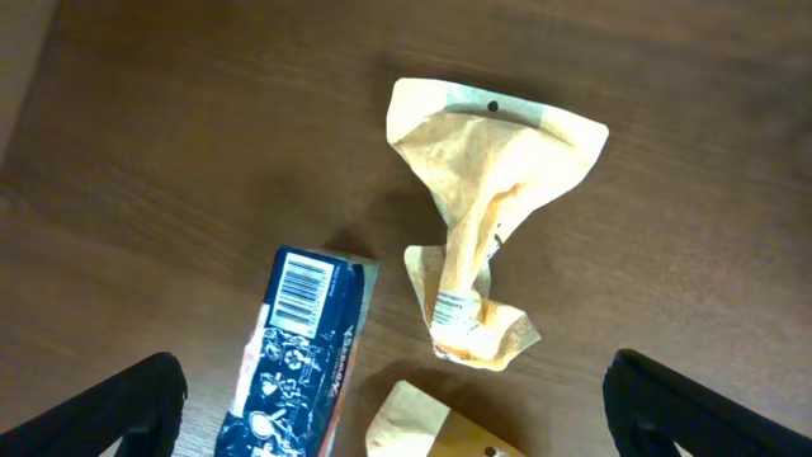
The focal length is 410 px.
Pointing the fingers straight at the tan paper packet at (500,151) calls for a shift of 6.0 cm right and 0.1 cm up.
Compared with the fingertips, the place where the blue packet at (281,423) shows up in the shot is lower.
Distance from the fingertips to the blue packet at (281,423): 18.6 cm.
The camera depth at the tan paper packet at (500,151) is 26.4 cm.
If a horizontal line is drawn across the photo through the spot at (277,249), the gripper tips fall below it.
